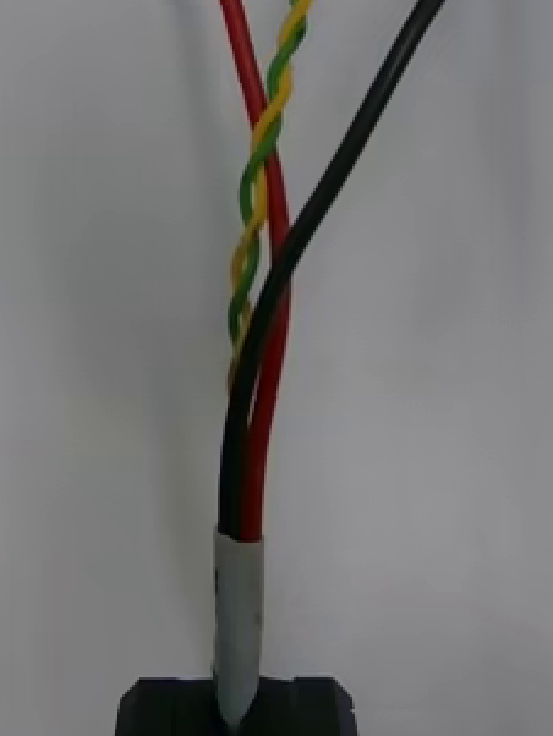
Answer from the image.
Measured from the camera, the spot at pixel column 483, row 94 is 113 mm away.
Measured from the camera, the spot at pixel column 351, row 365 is 129 mm away.
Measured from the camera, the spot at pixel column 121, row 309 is 127 mm away.
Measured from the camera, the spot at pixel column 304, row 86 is 114 mm away.
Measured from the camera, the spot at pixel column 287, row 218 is 120 mm away.
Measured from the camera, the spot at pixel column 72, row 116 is 117 mm away.
